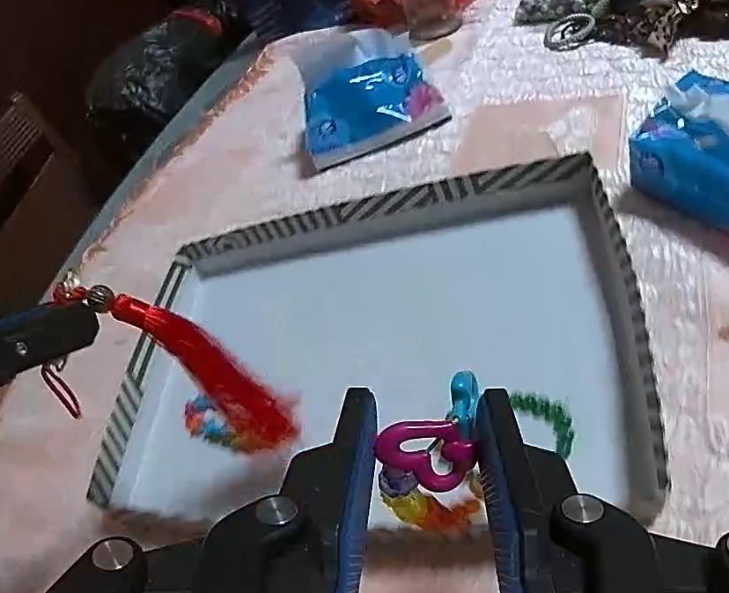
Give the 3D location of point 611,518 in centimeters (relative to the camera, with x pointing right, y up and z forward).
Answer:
(3.6, -3.4, 7.0)

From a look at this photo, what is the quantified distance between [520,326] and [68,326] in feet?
0.770

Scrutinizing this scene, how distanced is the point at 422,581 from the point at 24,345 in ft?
0.660

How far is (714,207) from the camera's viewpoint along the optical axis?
0.886 feet

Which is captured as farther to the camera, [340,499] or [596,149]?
[596,149]

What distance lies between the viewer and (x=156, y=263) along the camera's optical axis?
51.2 cm

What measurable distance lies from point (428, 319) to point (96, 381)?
0.979ft

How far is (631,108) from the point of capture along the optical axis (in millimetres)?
390

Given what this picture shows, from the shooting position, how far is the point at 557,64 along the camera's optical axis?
0.472 metres

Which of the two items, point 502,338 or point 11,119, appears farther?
point 11,119

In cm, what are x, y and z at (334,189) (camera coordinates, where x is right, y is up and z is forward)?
(-2.7, 9.2, 46.8)

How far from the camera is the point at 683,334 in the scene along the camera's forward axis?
0.256m

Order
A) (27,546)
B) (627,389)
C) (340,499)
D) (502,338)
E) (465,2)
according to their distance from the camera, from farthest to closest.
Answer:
(465,2) > (27,546) > (502,338) > (627,389) > (340,499)

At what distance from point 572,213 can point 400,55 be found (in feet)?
0.760

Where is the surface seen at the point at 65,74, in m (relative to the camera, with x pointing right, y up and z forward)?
(-0.668, 0.470, 0.989)

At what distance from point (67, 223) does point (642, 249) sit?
99.4cm

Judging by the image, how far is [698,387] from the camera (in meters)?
0.235

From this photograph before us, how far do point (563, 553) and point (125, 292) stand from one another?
50.9 cm

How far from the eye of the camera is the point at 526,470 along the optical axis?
87 millimetres

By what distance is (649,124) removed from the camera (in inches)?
11.80

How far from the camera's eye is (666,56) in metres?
0.418

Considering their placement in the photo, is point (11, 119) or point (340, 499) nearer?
point (340, 499)

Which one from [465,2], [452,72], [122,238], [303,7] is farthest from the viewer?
[303,7]
